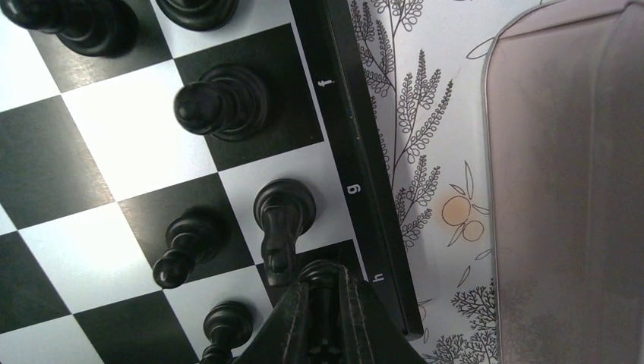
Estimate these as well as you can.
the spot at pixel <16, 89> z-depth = 8.4 centimetres.
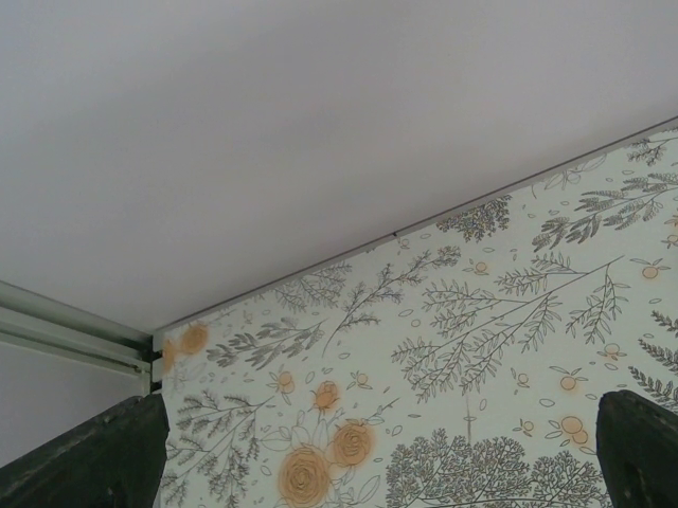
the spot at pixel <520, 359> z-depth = 28.7 centimetres.
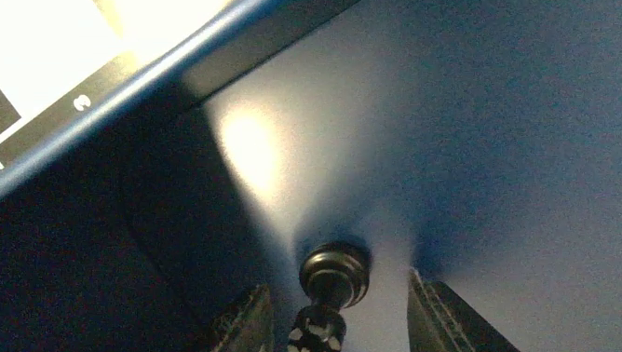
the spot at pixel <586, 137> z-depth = 7.9 centimetres.
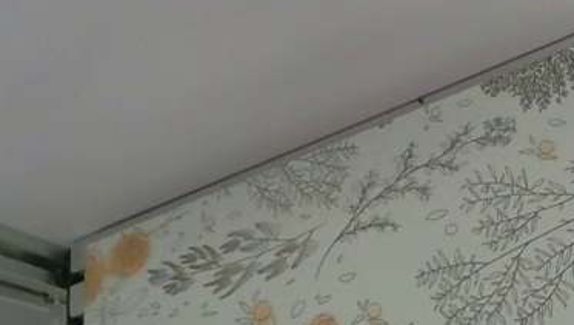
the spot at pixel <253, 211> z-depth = 38.8 centimetres.
